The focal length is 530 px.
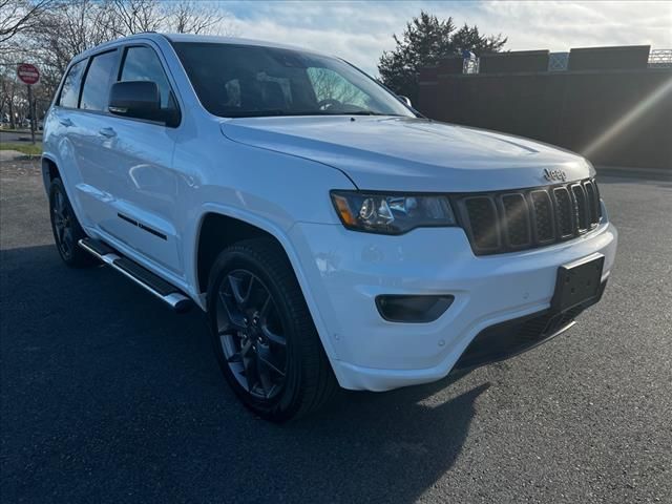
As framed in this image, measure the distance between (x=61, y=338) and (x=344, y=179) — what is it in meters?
2.57

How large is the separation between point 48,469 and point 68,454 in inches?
4.4

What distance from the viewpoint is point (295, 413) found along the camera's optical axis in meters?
2.41

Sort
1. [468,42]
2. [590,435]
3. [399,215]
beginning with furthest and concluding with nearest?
[468,42] → [590,435] → [399,215]

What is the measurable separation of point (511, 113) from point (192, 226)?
27989 millimetres

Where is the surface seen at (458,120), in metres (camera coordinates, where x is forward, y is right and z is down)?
(29.97, 6.95, -7.49)

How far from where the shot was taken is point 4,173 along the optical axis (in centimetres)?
1247

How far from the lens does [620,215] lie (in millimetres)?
8445

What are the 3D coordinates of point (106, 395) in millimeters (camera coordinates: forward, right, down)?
(2848, -1239, 774)

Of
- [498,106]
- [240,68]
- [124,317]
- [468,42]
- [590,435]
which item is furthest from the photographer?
[468,42]

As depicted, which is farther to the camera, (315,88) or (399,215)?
(315,88)

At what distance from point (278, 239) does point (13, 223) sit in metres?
6.34

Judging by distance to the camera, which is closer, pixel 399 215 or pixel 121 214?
pixel 399 215

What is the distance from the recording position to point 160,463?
91.0 inches

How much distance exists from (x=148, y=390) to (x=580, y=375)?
8.05 ft

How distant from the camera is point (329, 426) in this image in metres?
2.59

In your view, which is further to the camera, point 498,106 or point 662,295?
point 498,106

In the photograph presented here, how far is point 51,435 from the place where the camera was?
252cm

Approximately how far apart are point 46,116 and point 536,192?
5.22 m

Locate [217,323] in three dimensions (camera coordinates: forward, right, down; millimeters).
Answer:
(2795, -626, 381)

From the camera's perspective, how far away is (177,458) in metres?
2.35

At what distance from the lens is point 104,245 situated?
168 inches

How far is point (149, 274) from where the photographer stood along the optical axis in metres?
3.39
